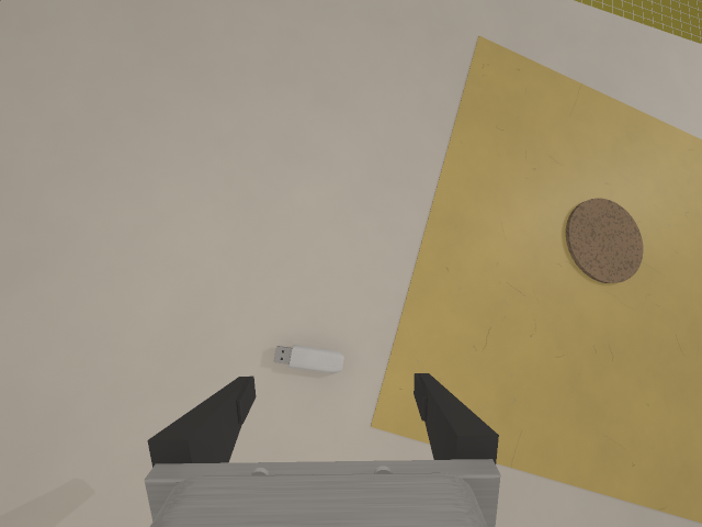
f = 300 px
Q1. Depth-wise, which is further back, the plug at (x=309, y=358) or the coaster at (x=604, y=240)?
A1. I'd go with the coaster.

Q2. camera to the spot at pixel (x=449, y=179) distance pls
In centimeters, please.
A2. 29.0cm.

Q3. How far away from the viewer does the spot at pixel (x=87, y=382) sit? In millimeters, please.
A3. 213mm, roughly.

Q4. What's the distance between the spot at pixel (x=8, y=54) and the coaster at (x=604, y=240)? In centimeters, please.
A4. Around 54.9cm.

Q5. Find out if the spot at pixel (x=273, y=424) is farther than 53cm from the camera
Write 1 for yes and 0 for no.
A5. 0

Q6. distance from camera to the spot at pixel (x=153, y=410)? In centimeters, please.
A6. Around 21.7cm.

